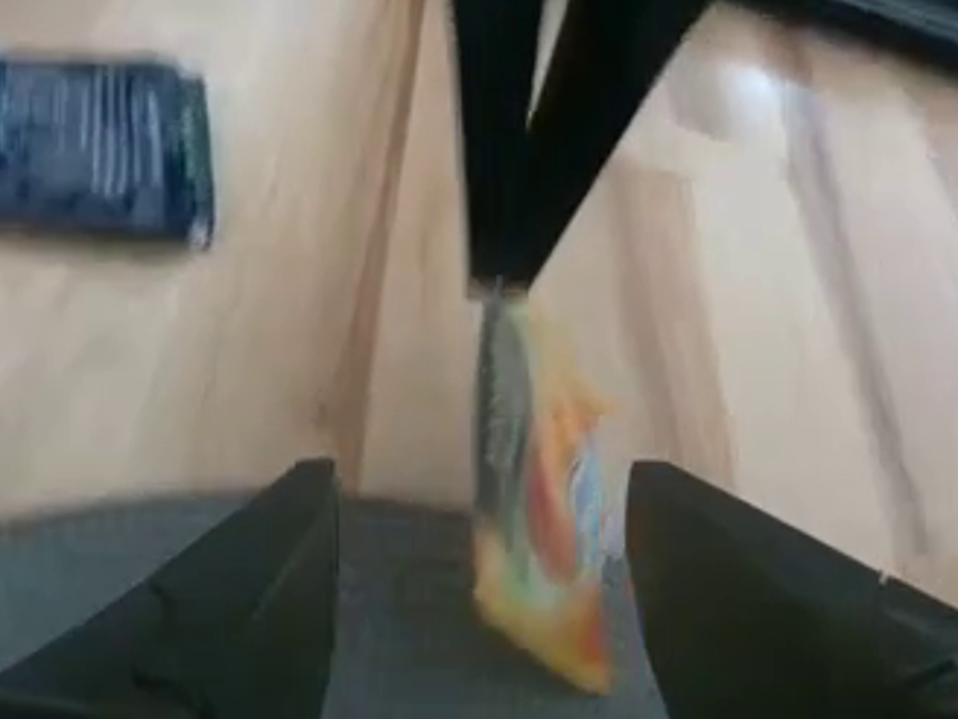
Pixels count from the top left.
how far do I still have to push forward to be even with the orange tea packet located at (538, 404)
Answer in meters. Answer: About 0.043 m
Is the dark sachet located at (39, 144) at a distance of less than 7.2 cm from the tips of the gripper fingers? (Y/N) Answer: N
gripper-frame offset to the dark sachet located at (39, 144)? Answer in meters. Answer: 0.096 m to the left; 0.021 m up; 0.126 m forward
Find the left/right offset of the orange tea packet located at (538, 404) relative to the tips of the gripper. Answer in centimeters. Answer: 1.1 cm to the right
